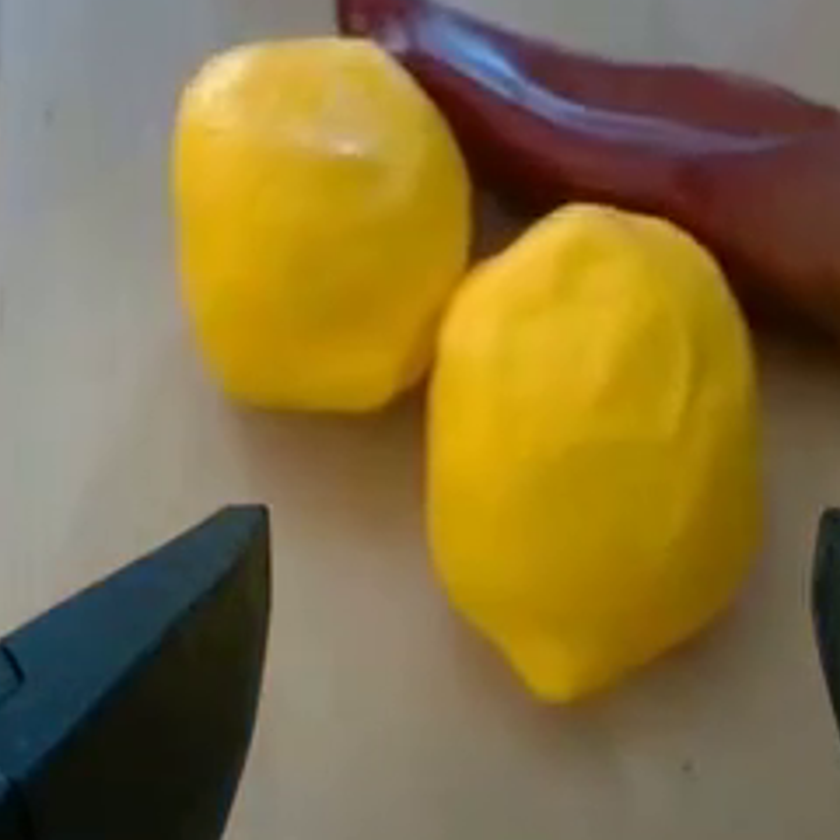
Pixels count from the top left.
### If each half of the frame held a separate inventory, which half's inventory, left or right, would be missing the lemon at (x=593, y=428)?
Left

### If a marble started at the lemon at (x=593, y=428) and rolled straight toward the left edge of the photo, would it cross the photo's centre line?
Yes

